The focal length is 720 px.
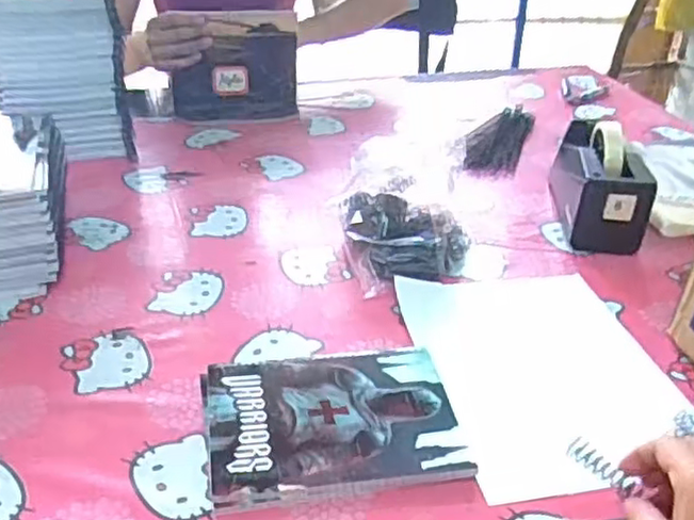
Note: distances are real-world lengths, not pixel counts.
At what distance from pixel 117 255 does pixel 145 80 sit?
696 mm

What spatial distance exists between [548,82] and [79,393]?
1.056 meters

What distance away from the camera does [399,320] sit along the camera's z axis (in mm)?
714

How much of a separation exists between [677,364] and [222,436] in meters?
0.424

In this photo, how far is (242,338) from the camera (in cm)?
67.9

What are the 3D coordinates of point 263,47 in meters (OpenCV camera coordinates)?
(-0.131, -0.335, 1.144)

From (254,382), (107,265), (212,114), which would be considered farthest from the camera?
(212,114)

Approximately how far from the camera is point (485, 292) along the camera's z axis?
0.770m

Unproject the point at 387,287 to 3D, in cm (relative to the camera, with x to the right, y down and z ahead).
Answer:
(4.1, 2.8, 74.5)

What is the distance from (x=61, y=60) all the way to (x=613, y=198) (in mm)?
701

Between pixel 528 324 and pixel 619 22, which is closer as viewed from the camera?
pixel 528 324

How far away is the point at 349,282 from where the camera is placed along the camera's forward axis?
0.763 meters

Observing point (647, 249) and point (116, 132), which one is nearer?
point (647, 249)

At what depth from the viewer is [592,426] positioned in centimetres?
56.4

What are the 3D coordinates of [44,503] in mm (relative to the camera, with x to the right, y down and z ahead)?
(-218, 176, 510)

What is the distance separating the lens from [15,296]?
0.719 meters

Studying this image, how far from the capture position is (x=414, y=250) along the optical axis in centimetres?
74.7

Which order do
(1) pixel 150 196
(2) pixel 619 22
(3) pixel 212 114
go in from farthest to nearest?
(2) pixel 619 22 > (3) pixel 212 114 > (1) pixel 150 196

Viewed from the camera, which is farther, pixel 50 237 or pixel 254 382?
pixel 50 237

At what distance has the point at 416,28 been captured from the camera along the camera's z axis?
5.985 ft

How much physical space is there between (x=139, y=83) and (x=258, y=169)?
51.7cm

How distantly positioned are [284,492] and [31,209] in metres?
0.377

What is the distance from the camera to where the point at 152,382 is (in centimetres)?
62.4
